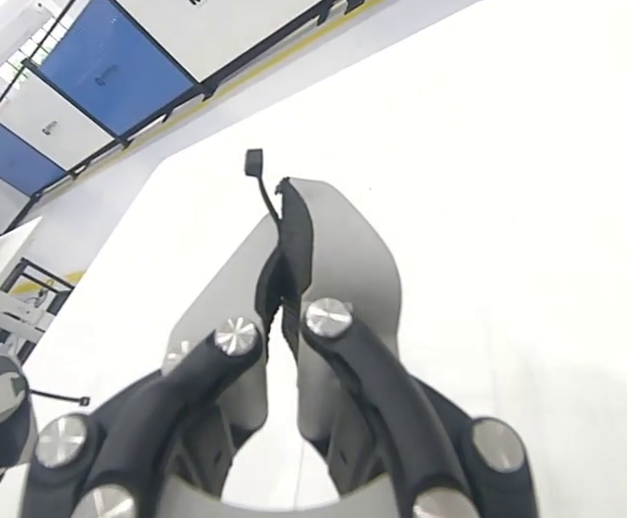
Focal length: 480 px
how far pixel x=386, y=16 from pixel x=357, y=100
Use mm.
My estimate is 1758 millimetres.
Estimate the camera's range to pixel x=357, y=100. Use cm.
I'd estimate 45.3 centimetres.
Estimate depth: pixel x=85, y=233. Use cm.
About 287.1 centimetres from the camera.
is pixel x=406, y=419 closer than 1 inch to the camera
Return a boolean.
false
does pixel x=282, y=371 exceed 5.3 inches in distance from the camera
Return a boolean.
true
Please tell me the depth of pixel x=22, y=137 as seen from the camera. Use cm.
365.5 centimetres or so.
